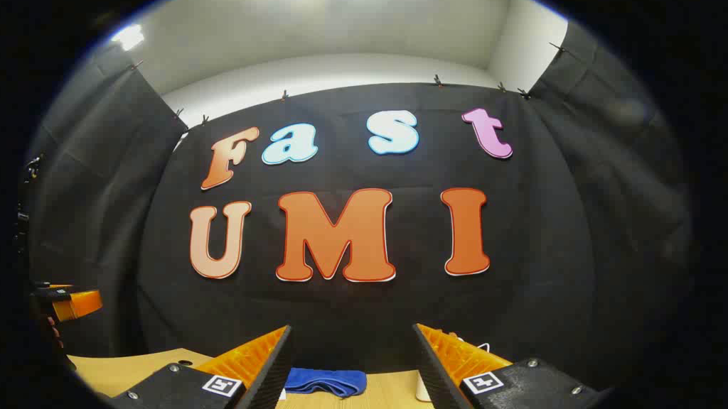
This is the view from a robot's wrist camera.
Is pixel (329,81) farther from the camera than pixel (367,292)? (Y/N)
Y
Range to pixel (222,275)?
Pixel (222,275) sits about 553 millimeters away.
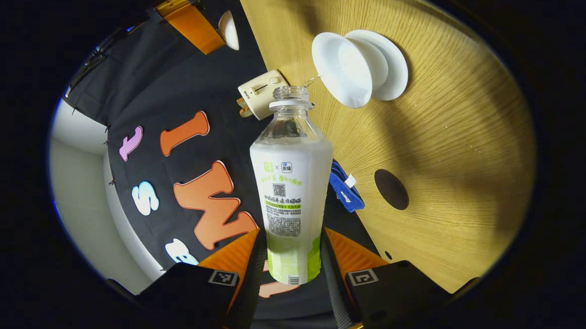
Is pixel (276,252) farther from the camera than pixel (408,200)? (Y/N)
N
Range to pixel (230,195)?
Pixel (230,195) sits about 587 millimeters away.
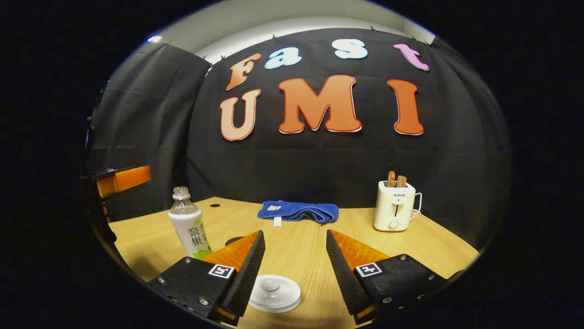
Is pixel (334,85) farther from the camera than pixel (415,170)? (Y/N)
Y
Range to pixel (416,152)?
Pixel (416,152) sits about 411 millimeters away.
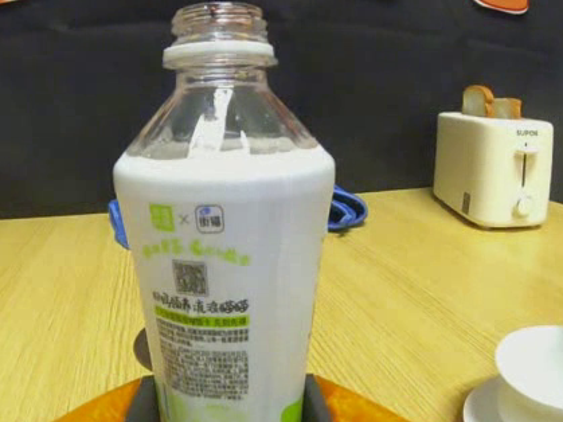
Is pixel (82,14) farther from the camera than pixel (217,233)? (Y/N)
Y
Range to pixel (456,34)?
Pixel (456,34) sits about 638 millimeters away.
